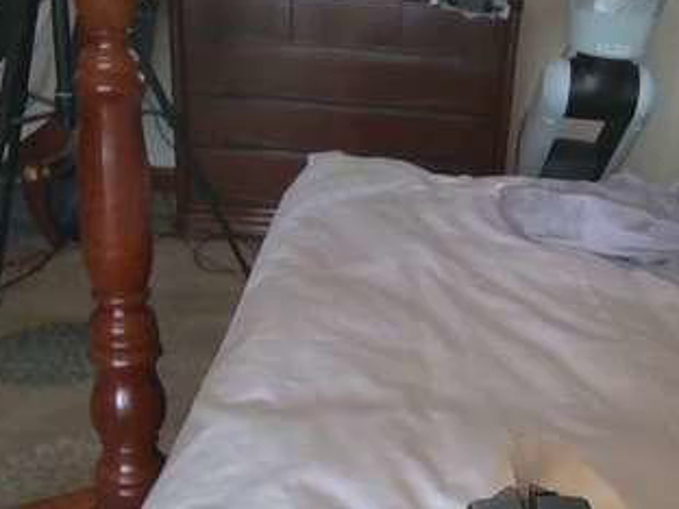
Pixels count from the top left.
Query: Which is closer to the camera if you compare the spot at column 525, row 96 and the spot at column 51, row 153?
Result: The spot at column 51, row 153
Query: In this picture, how far from the camera is the spot at column 510, row 90?
Result: Roughly 3.02 metres
Query: Camera-wise, the spot at column 297, row 492 or the spot at column 647, row 327, which is closer?
Result: The spot at column 297, row 492
Query: Can you tell how far the spot at column 273, row 27 is from the camera?
Result: Roughly 2.96 metres
